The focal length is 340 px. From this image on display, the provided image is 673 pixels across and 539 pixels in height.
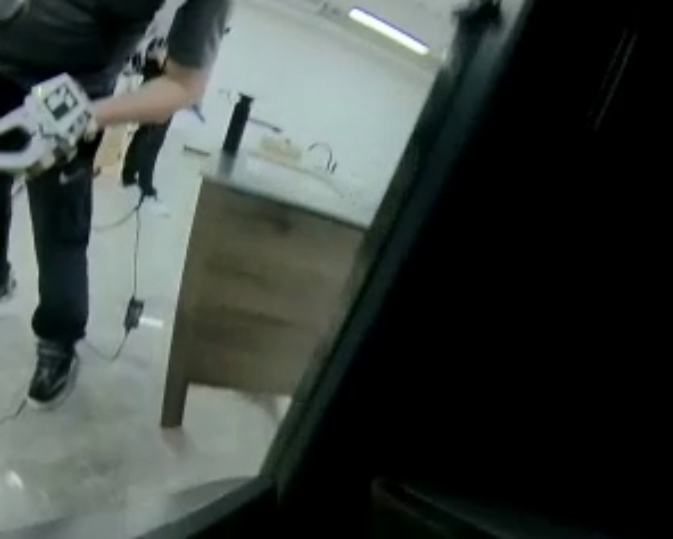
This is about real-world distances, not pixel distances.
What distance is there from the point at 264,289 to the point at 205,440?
555 millimetres

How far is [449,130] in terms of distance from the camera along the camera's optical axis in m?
0.100

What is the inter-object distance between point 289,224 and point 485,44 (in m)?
0.682

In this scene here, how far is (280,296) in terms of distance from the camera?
842 millimetres

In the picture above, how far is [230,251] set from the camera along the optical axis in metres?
0.753

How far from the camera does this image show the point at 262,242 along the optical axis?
30.01 inches

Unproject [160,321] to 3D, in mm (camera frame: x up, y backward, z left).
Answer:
(-211, -1339, 743)

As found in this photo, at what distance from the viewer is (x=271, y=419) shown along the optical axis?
3.727ft

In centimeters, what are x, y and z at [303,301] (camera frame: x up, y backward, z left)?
(-8.1, -86.4, 8.4)

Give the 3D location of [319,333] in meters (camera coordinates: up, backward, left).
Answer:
(-0.174, -0.926, 0.047)

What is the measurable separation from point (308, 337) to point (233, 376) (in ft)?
0.814

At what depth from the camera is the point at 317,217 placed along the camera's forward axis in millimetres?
766

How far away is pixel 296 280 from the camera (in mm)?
832

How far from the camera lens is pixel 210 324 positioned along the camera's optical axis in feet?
2.717

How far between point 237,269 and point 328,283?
22.5 centimetres

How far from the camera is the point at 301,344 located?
0.932 m
